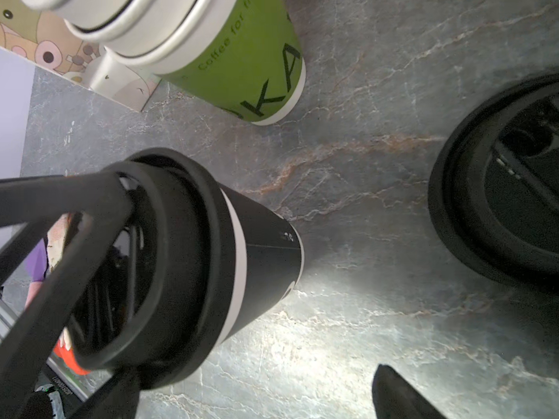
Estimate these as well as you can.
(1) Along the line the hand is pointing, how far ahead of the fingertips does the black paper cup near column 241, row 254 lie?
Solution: The black paper cup near column 241, row 254 is 1.8 cm ahead.
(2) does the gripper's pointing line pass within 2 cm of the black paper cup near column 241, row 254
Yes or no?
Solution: no
